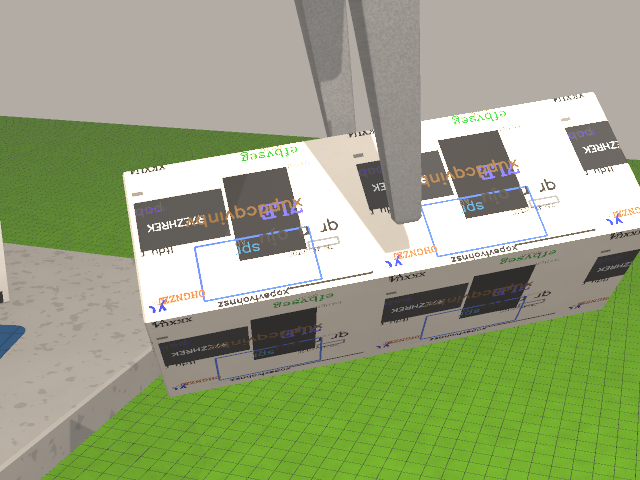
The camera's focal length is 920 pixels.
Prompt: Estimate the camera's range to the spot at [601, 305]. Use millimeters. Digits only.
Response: 427

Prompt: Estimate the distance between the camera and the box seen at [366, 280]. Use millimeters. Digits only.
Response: 350

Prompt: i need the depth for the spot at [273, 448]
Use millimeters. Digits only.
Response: 2023

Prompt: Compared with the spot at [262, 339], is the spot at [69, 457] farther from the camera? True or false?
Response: True

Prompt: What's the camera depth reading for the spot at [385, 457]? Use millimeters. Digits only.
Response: 1986

